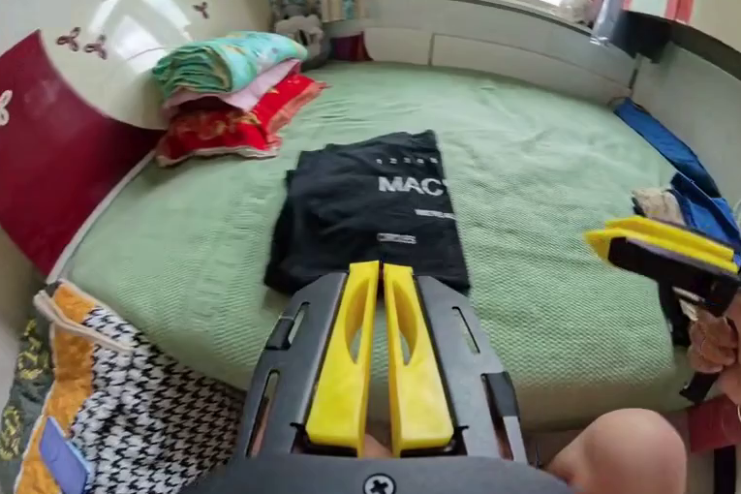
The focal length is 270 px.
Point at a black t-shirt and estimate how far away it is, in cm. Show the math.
Location: (385, 199)
Edges: (281, 212), (453, 211)
Size in pixels = sqrt((453 - 281)^2 + (212 - 211)^2) = 172 px
Actual size ≈ 30.8 cm
Depth = focal length * actual size / size in pixels = 270 * 30.8 / 172 = 48.3 cm
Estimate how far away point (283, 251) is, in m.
0.410
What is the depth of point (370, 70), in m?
1.206
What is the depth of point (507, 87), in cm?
114.2
